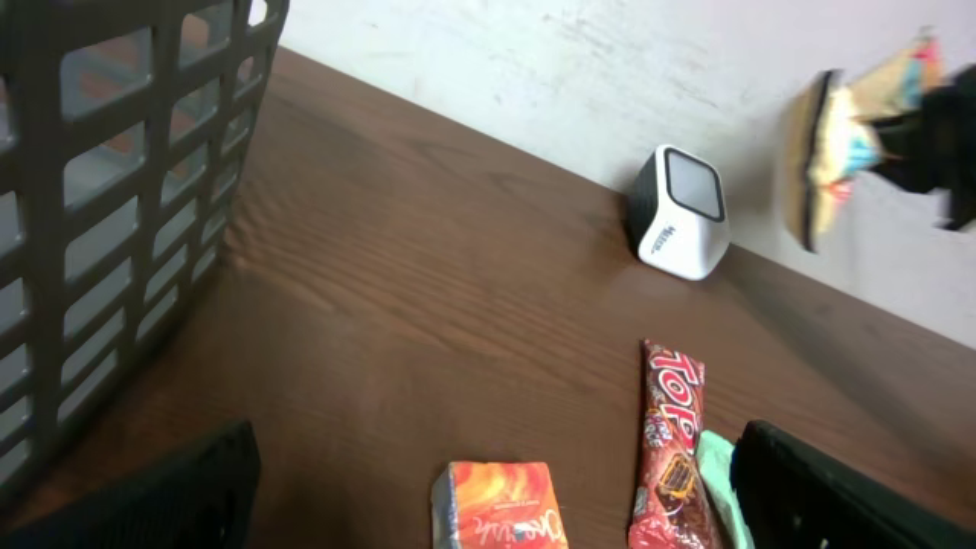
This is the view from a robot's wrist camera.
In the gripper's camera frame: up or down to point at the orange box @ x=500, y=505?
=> down
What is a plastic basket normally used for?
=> It is normally used for holding and carrying things.
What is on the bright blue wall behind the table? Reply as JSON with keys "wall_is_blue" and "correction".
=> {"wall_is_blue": false, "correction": "The wall is white, not bright blue."}
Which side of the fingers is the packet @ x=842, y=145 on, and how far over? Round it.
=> right: 25 centimeters
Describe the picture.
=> A brown wooden table holds a grey plastic basket, a white device with a dark panel, an orange-red box and a red-brown TOP wrapper, while a blurry packet is held up by a black gripper at the upper right.
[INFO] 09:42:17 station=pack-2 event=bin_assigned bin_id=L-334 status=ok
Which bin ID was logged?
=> The logged bin ID was L-334.
